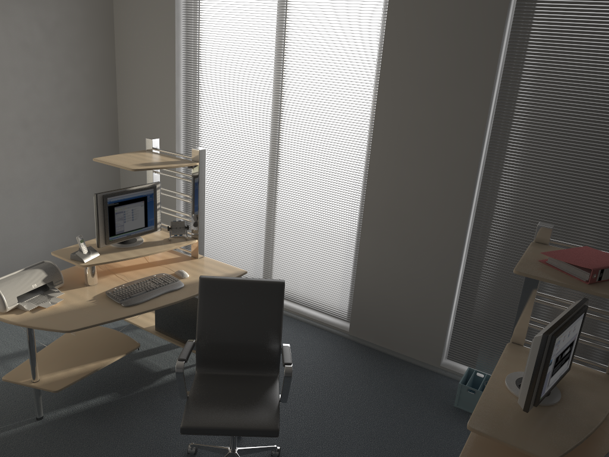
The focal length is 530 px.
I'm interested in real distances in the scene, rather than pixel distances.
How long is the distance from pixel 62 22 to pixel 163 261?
7.89 feet

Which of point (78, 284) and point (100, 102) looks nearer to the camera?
point (78, 284)

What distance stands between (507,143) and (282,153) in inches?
74.7

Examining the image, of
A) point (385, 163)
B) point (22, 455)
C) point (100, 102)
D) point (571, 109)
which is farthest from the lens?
point (100, 102)

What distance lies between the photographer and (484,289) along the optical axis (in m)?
3.84

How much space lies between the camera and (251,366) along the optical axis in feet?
10.0

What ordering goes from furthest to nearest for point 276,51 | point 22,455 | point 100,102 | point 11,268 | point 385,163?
point 100,102, point 11,268, point 276,51, point 385,163, point 22,455

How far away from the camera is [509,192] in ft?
11.7

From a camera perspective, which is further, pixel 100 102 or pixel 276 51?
pixel 100 102

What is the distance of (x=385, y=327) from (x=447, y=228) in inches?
39.7

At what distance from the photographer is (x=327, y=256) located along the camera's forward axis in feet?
14.8

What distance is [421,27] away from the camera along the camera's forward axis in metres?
3.55

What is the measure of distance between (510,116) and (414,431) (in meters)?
2.15

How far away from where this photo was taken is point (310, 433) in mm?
3356

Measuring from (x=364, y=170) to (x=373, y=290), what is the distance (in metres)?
0.96

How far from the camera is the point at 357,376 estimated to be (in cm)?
397

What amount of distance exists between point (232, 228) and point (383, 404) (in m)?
2.18

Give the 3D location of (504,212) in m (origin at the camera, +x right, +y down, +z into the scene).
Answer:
(1.38, -0.11, 3.63)

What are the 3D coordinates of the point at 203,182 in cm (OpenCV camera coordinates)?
(-73, -33, 384)

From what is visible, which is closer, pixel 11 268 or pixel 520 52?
pixel 520 52

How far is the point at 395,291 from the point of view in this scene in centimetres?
415

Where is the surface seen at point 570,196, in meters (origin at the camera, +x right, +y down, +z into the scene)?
(1.70, -0.21, 3.39)

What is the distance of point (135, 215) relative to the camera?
12.1ft
